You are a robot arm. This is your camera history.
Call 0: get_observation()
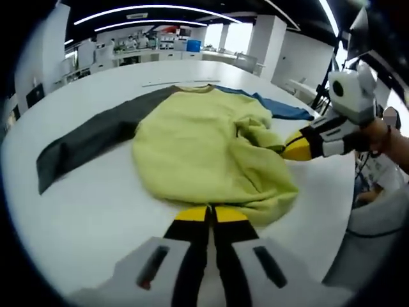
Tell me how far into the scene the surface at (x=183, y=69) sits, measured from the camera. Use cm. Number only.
57.6

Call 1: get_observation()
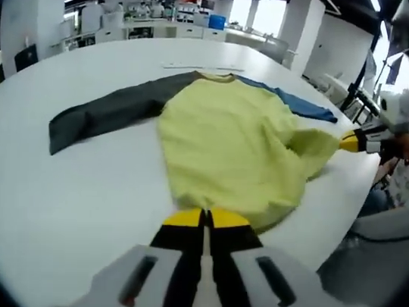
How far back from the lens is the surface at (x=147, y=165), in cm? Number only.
20.2

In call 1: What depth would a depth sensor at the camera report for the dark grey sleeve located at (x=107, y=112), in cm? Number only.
25.1

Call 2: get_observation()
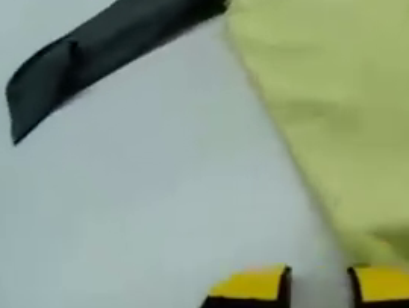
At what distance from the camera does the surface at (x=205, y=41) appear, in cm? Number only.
23.8

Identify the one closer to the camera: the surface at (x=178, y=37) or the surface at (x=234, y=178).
surface at (x=234, y=178)

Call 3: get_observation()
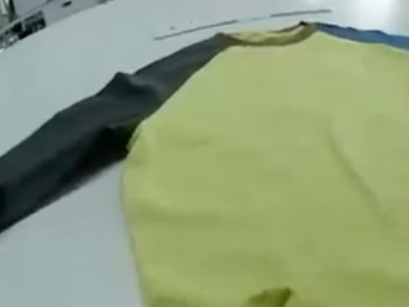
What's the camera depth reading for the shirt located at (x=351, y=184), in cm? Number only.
16.8

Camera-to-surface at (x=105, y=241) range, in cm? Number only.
17.8

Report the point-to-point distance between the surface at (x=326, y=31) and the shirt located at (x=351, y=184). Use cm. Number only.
27.7

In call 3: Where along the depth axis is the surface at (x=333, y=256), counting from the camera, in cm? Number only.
13.6

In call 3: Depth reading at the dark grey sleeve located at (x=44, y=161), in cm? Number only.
24.8

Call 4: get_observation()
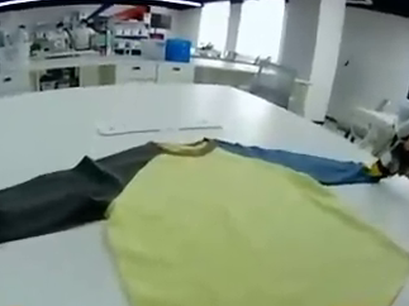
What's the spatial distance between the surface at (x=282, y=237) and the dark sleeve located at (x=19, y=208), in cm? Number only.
32.9

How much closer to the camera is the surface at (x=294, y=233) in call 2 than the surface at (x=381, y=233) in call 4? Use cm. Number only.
19.8

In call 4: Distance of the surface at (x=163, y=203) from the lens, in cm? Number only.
33.3

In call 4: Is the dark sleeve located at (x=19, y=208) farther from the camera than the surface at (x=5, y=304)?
yes

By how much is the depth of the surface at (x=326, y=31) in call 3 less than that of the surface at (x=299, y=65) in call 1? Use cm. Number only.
292.6

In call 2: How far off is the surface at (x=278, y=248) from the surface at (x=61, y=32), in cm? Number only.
34.7

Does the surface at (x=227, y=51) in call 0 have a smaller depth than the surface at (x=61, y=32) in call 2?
no

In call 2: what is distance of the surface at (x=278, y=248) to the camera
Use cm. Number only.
13.7

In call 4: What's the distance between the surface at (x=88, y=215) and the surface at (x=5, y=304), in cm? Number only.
14.8

